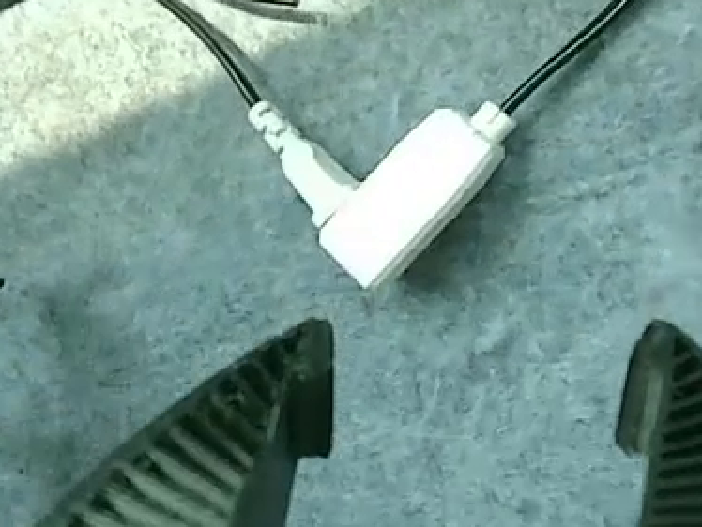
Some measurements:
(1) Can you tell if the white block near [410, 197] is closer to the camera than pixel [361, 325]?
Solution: yep
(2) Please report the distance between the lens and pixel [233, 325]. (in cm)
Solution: It's 26.5 cm away.
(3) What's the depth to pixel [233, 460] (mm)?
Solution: Close to 100 mm.
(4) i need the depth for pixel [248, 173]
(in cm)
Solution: 25.2 cm or so.
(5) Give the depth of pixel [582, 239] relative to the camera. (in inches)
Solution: Around 8.8 in.
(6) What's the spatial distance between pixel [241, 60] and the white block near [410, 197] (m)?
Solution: Looks like 0.070 m.
